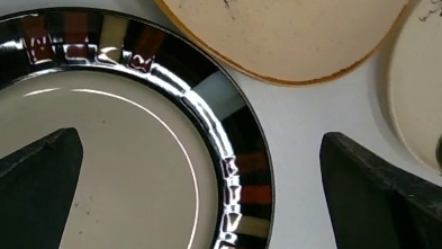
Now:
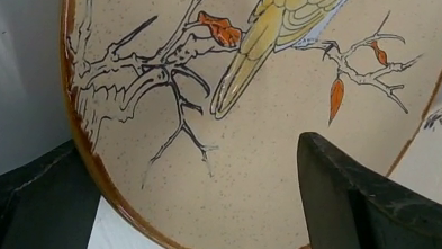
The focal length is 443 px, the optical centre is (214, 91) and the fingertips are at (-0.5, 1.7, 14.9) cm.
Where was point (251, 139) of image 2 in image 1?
out of view
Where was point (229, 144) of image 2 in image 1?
[245, 0]
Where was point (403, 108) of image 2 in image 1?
out of view
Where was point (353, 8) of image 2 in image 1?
out of view
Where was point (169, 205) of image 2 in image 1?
[203, 27]
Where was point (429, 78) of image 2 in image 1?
out of view
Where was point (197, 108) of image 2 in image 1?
out of view
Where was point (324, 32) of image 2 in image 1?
out of view
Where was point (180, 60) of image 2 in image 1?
out of view
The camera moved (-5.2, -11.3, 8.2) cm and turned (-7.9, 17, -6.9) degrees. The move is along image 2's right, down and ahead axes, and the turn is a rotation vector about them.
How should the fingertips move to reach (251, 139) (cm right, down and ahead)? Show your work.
In image 1: out of view, so can't triangulate
Depth by eye: about 16.9 cm
Right of the camera = (x - centre x) * depth / focal length = (251 - 214) * 16.9 / 443 = 1.4 cm
Down from the camera = (y - centre y) * depth / focal length = (139 - 91) * 16.9 / 443 = 1.8 cm
From the fingertips = (right, down, depth) - fingertips = (1.4, 1.8, 16.9) - (-0.5, 1.7, 14.9) = (1.9, 0.1, 2.0) cm
Would the fingertips close on that exact spot? maybe
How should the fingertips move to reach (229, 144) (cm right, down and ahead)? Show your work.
In image 1: (245, 0)
Lens distortion: small
With the camera's turn undone = (245, 0) rotated by (7.9, -17, 6.9) degrees = (126, -72)
Shift in y = -72 - 144 = -216 px
Pixels from centre = -72 - 91 = -163 px
Depth = (focal length * move down - pixels from centre * move ahead) / shift = (443 * (-11.3) - (-163) * 8.2) / (-216) = (-5005.9 - (-1336.6)) / (-216) = -3669.3 / (-216) = 17.0 cm
Right of the camera = (x - centre x) * depth / focal length = (229 - 214) * 17.0 / 443 = 0.6 cm
Down from the camera = (y - centre y) * depth / focal length = (144 - 91) * 17.0 / 443 = 2.0 cm
From the fingertips = (right, down, depth) - fingertips = (0.6, 2.0, 17.0) - (-0.5, 1.7, 14.9) = (1.1, 0.3, 2.1) cm
Would the fingertips close on that exact spot? no
